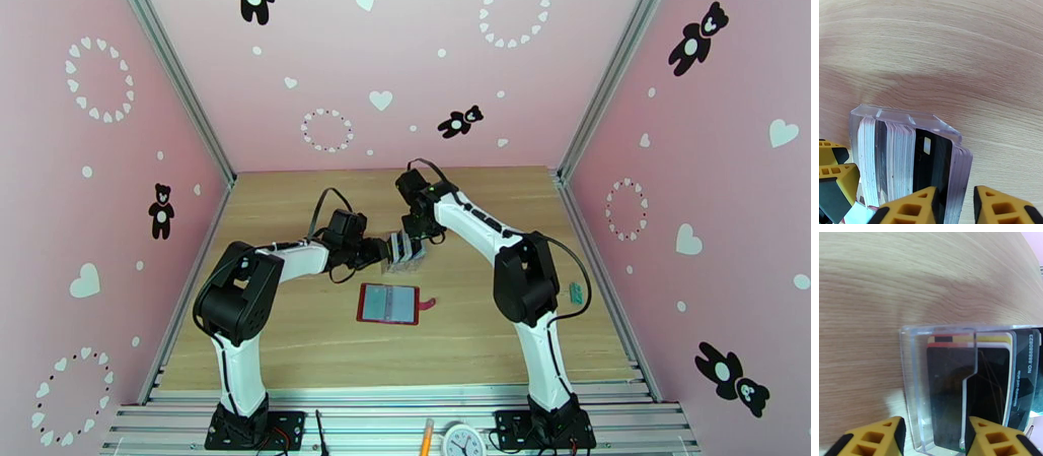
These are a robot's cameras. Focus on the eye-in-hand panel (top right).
Q1. left or right of the gripper, the black card near (931,165)?
A1. left

Q2. Depth of the black card near (931,165) from the viewer? Give it in millimeters. Number only.
A2. 100

Q3. by how far is the black card near (931,165) above or below the gripper axis in the wrist cam image
Give it in millimeters.
A3. up by 9

